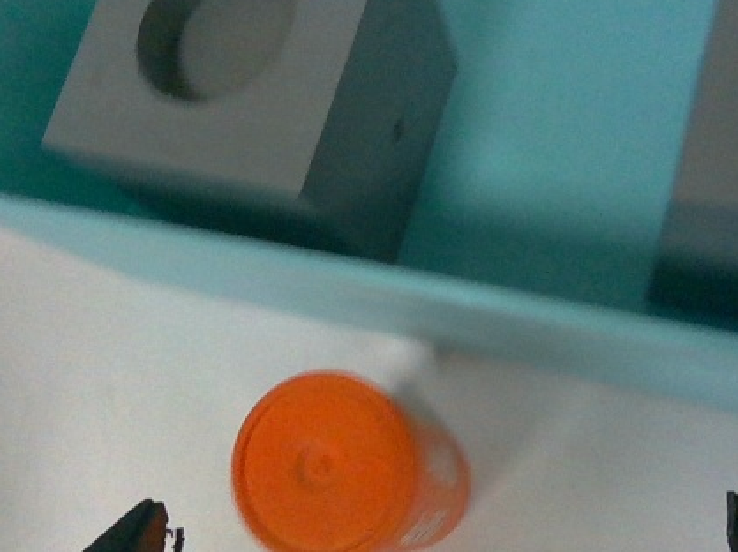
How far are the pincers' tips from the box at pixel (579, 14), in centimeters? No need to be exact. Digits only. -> 23
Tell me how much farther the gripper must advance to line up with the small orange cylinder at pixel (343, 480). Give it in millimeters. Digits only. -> 52
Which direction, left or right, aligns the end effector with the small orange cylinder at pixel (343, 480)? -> left
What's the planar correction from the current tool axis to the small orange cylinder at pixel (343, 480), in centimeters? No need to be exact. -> left by 1 and down by 4
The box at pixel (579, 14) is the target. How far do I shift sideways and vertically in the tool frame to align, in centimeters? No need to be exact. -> right by 7 and up by 5
